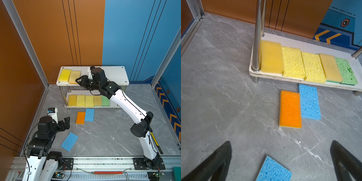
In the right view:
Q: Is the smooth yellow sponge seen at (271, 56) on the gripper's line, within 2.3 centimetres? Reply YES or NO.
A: NO.
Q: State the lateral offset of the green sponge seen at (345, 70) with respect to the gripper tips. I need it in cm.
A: 26.0 to the right
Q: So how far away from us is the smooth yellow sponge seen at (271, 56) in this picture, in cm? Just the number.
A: 32.0
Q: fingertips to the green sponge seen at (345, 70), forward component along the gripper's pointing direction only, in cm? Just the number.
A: 32.3
